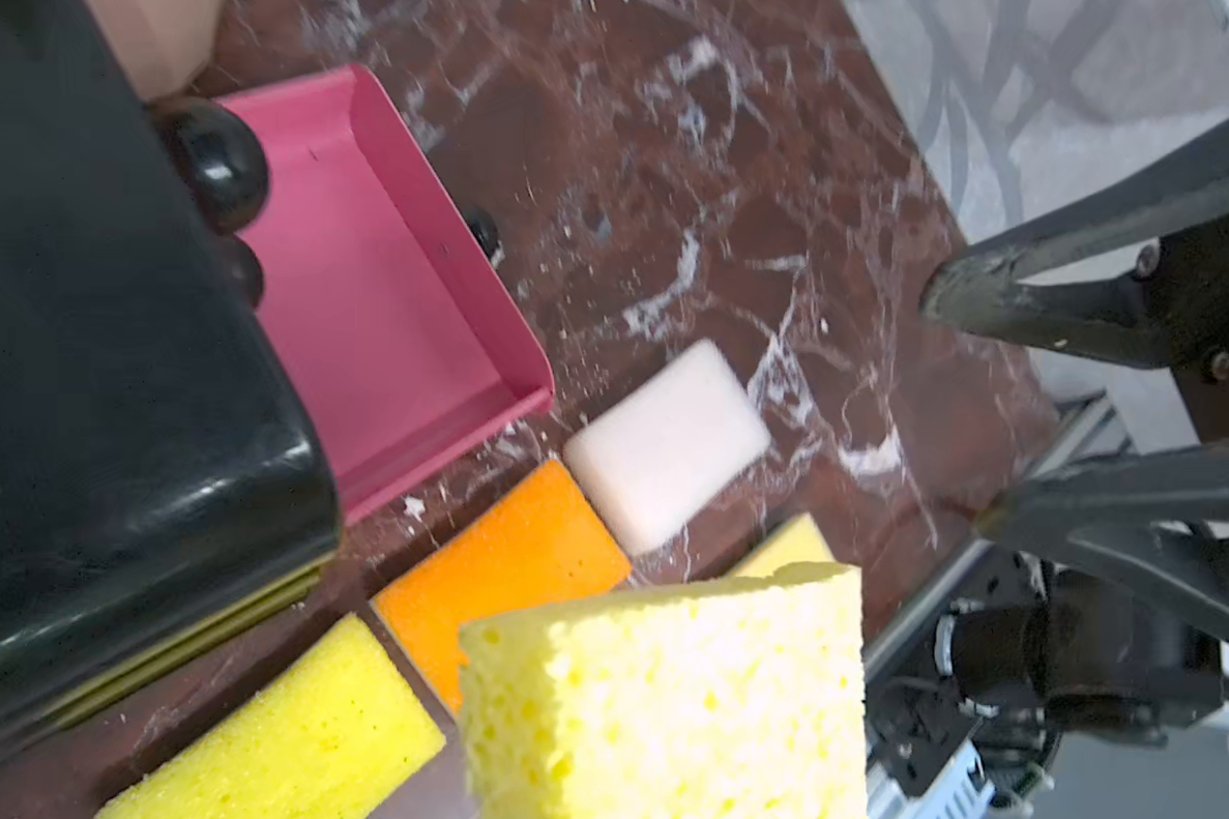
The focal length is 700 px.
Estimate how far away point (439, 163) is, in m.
0.383
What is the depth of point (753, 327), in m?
0.462
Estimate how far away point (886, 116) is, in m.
0.568
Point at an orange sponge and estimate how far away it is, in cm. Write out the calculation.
Position in the image: (535, 554)
Edge pixels: (410, 658), (594, 513)
Apparent size = sqrt((594 - 410)**2 + (658 - 513)**2) = 234 px
True size ~ 11.3 cm
Depth = focal length * true size / apparent size = 700 * 11.3 / 234 = 33.8 cm
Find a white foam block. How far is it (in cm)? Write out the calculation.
Position in the image: (652, 459)
Edge pixels: (629, 395), (710, 500)
Apparent size = sqrt((710 - 629)**2 + (500 - 395)**2) = 133 px
True size ~ 7.0 cm
Depth = focal length * true size / apparent size = 700 * 7.0 / 133 = 36.8 cm
